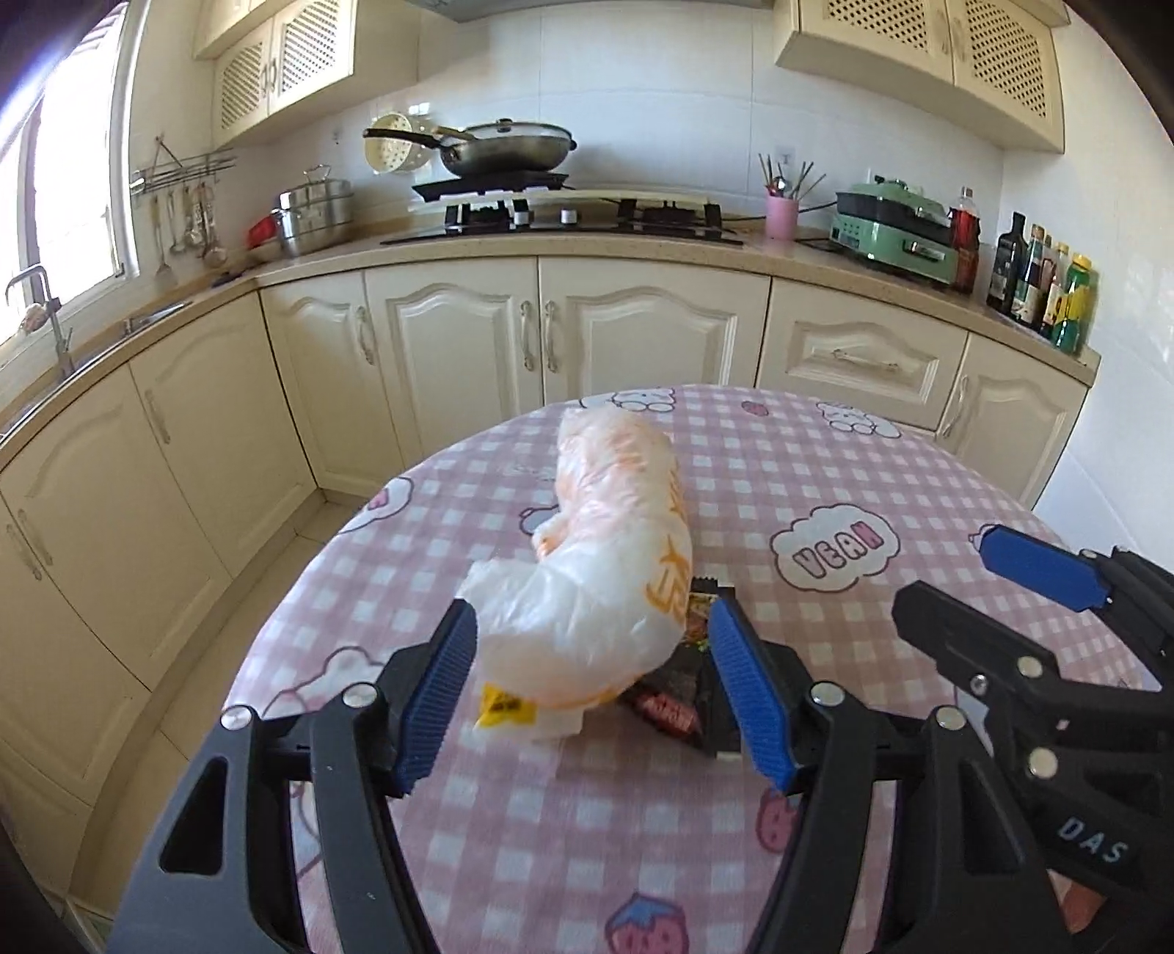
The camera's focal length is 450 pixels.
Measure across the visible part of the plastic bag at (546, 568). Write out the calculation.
True size: about 7.5 cm
Opposite edges: (458, 592), (687, 532)
Size in the image = sqrt((687 - 458)^2 + (592 - 532)^2) = 237 px
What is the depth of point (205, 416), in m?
0.796
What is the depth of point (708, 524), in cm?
24.8
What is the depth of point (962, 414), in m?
0.663
